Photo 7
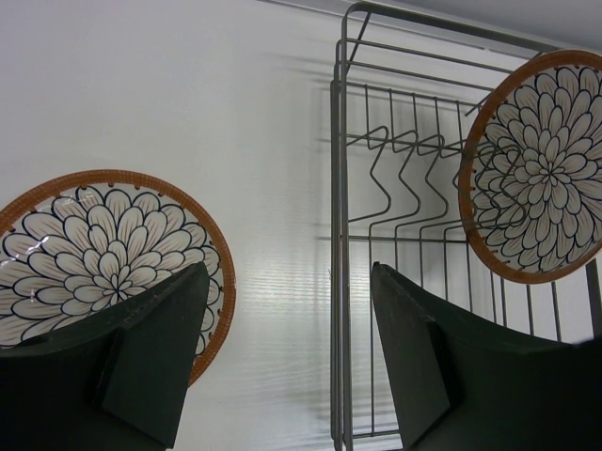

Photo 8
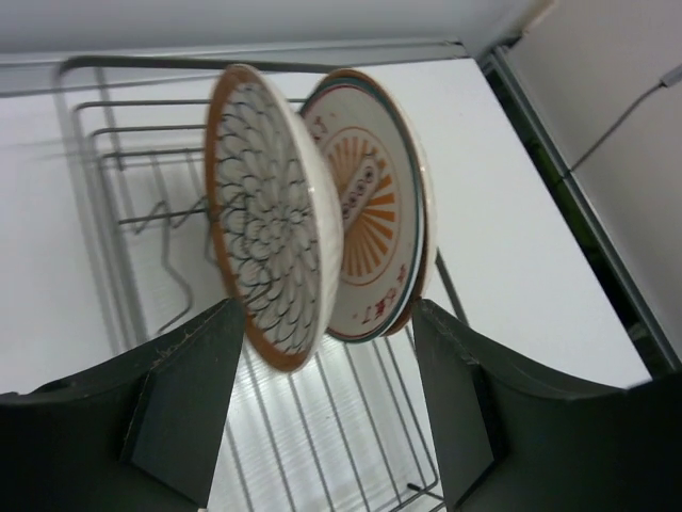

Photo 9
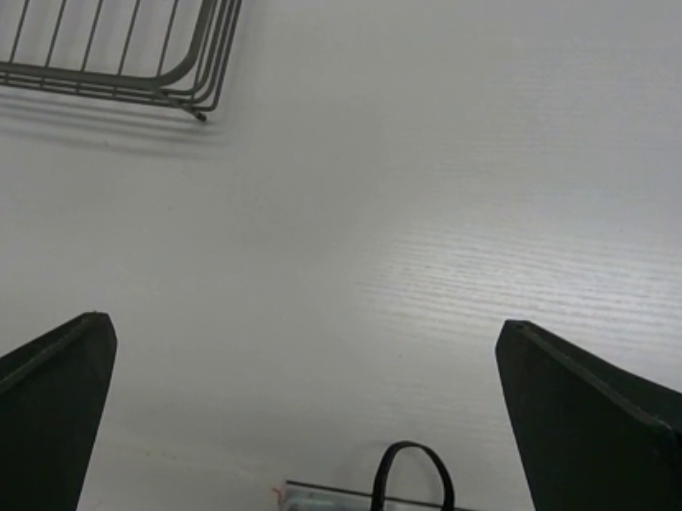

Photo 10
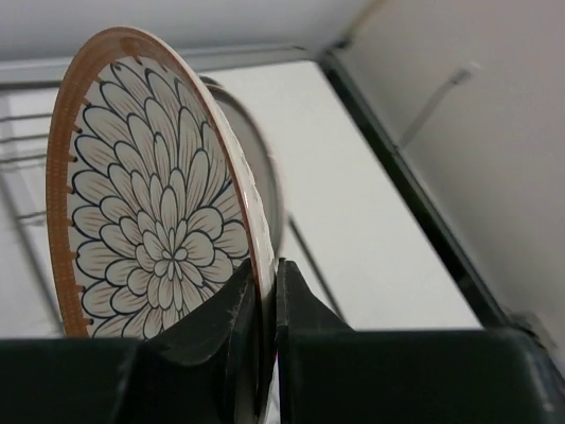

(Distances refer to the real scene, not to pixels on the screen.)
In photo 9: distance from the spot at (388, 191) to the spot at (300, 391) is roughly 142 mm
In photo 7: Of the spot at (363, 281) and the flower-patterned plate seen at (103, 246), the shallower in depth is the flower-patterned plate seen at (103, 246).
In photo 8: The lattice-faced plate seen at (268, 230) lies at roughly 310 mm from the camera.
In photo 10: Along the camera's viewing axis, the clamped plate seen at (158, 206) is 191 mm out.
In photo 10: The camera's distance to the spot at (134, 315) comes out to 209 mm.
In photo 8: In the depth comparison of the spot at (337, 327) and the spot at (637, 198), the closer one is the spot at (337, 327).
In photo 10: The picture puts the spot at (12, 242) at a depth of 398 mm.
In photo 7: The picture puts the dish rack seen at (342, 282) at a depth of 378 mm.
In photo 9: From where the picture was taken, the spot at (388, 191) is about 426 mm away.
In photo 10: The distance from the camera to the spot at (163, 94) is 168 mm.
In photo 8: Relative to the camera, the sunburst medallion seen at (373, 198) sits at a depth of 303 mm.
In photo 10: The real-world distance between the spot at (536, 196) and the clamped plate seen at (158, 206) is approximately 869 mm.
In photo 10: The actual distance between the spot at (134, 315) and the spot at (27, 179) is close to 304 mm.
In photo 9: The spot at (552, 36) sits 426 mm from the camera.
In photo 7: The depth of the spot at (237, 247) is 362 mm.
